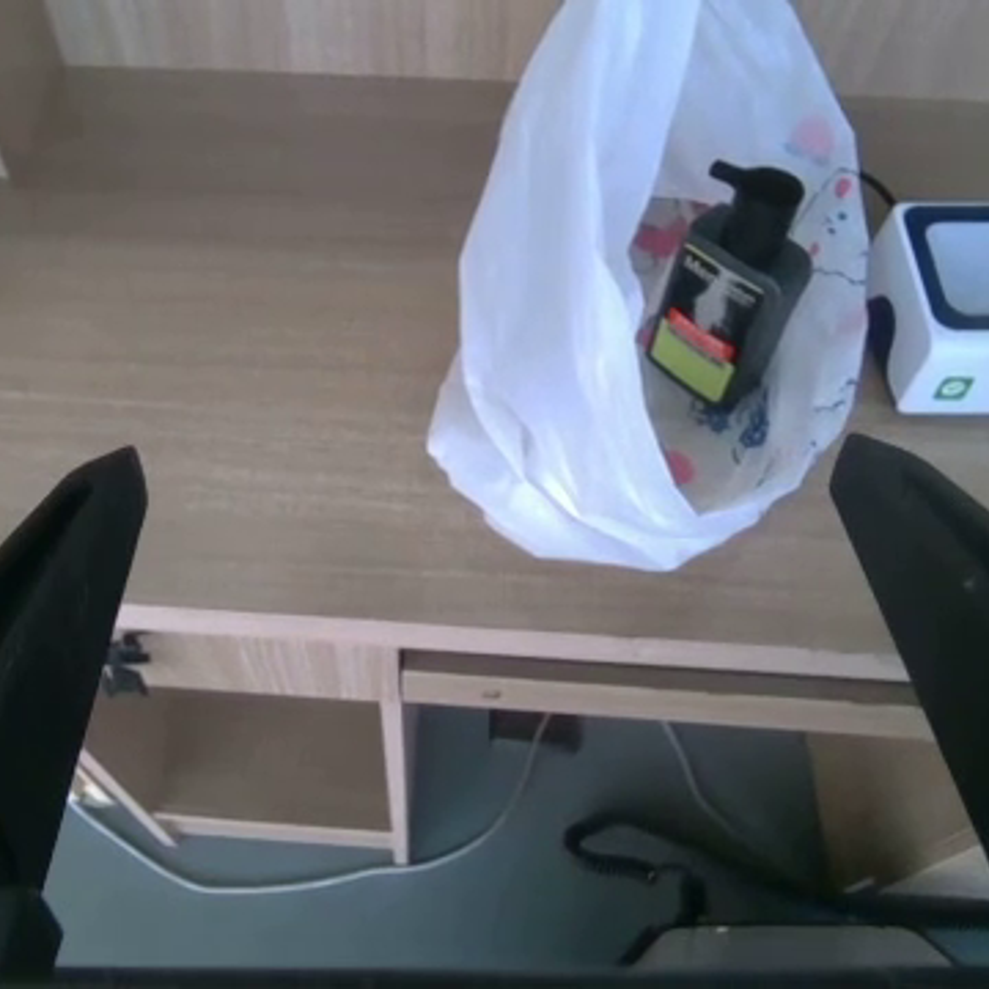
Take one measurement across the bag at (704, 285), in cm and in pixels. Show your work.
Actual span ≈ 21.1 cm
Edge pixels: (465, 244), (863, 313)
Span in pixels = √((863 − 465)² + (313 − 244)²) = 404 px
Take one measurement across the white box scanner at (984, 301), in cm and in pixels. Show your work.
Actual span ≈ 11.8 cm
Edge pixels: (984, 204), (984, 413)
Span in pixels = 413 − 204 = 209 px
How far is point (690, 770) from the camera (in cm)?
108.0
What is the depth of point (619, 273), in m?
0.373
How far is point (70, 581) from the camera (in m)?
0.103
